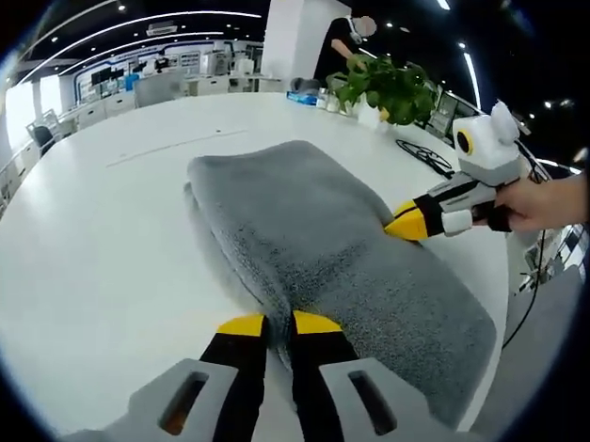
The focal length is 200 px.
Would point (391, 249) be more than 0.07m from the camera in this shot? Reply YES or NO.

YES

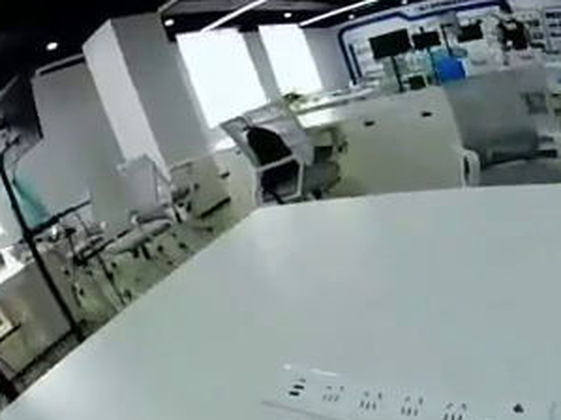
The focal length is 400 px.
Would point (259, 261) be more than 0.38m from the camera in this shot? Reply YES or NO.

YES

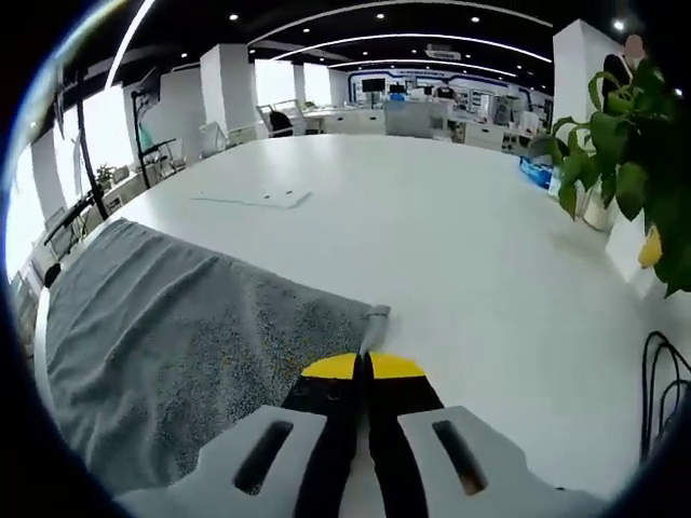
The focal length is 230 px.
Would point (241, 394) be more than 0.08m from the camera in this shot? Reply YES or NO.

YES

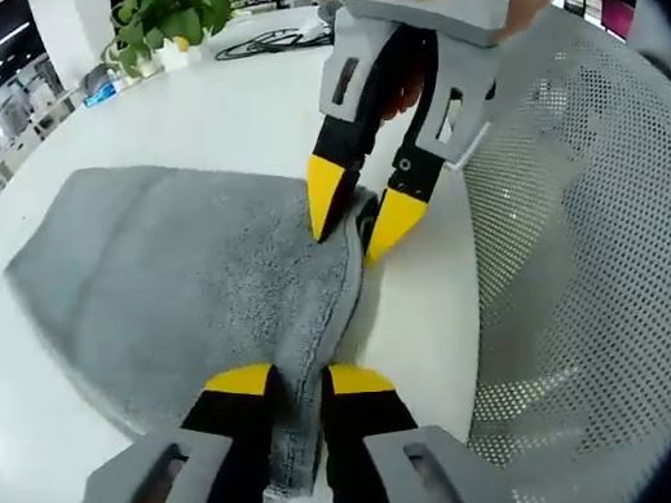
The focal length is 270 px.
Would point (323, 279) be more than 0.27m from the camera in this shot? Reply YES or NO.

NO

